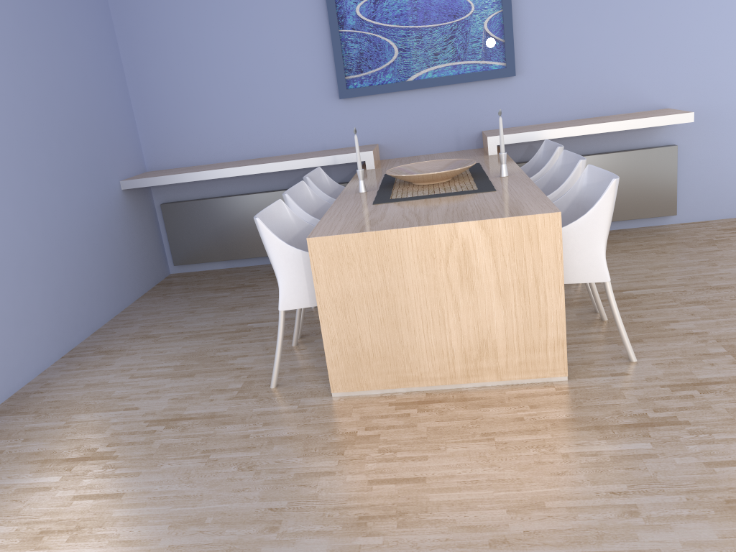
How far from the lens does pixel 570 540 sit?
1.78 m

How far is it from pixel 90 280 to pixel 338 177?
74.9 inches

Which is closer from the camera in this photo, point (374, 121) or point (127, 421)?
point (127, 421)

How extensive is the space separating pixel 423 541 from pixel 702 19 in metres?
4.07

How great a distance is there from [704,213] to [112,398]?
164 inches

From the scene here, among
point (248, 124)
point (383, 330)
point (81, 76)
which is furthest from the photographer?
point (248, 124)

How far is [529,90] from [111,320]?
129 inches

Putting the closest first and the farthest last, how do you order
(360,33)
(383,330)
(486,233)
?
(486,233) < (383,330) < (360,33)

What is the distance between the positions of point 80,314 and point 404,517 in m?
2.75

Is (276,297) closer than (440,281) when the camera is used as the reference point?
No

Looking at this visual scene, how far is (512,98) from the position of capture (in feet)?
14.9

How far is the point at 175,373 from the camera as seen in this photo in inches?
128

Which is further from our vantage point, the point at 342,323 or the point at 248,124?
the point at 248,124

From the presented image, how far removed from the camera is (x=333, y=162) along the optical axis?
4.36m

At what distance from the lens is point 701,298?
10.8ft

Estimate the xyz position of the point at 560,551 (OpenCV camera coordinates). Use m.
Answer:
(0.53, 0.75, 1.74)

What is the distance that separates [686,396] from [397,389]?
1128 mm

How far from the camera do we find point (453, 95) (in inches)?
181

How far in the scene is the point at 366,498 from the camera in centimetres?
207

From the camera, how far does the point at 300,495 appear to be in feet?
7.00

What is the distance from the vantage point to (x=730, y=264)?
12.2 feet

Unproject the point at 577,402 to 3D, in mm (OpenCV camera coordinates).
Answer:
(814, 490, 2478)

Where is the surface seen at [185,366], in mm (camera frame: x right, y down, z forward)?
(-954, 470, 3324)
